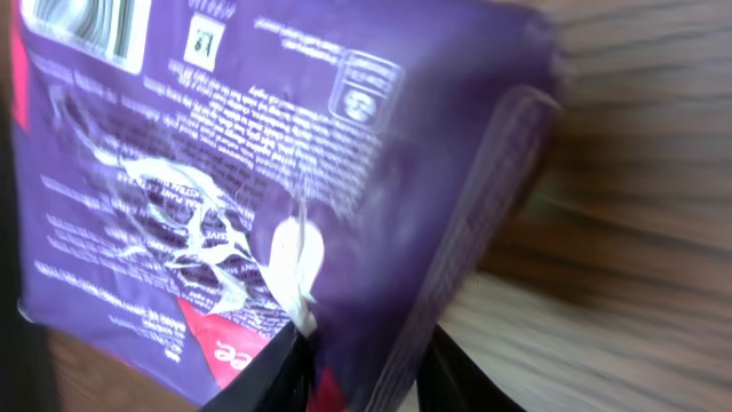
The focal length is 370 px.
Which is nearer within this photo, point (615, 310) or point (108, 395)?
point (615, 310)

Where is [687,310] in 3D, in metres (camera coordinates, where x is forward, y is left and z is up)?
(0.090, -0.080, -0.026)

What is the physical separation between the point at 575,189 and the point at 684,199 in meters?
0.023

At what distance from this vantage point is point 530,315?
0.108 meters

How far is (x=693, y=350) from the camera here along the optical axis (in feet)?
0.297

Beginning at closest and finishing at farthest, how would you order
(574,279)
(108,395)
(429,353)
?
(429,353) → (574,279) → (108,395)

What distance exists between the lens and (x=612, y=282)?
0.317ft

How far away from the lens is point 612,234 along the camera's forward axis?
9.5 centimetres

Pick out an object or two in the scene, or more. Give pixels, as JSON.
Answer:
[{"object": "packet", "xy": [263, 172]}, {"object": "barcode strip", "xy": [85, 23]}]

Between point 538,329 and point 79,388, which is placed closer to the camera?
point 538,329

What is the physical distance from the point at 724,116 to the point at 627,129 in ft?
0.057

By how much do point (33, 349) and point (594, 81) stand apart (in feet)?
1.332

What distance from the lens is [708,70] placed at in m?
0.081

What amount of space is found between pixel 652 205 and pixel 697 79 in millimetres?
29

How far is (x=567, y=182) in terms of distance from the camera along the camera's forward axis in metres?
0.098

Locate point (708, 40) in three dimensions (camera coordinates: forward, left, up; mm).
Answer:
(81, -76, 36)

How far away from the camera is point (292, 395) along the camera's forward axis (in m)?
0.078

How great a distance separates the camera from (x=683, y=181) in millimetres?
86
